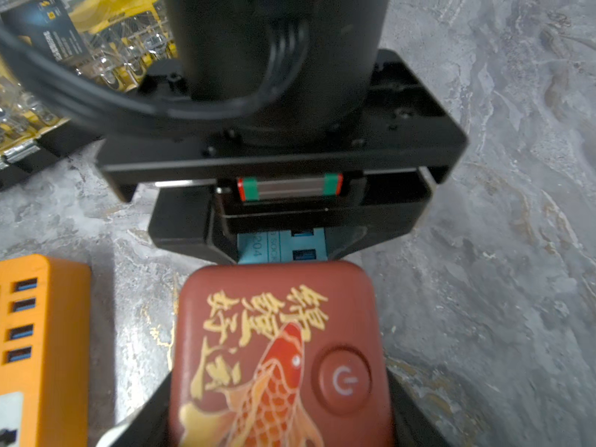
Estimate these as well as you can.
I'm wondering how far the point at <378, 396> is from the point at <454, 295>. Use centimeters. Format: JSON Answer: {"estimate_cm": 13.1}
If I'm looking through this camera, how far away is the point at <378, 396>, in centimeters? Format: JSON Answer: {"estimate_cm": 6.2}
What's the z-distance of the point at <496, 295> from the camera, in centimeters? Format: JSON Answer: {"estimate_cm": 16.9}
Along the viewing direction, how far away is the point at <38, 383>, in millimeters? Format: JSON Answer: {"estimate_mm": 110}
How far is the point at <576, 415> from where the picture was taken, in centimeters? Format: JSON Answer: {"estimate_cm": 15.3}
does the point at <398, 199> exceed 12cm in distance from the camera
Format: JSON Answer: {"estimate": false}
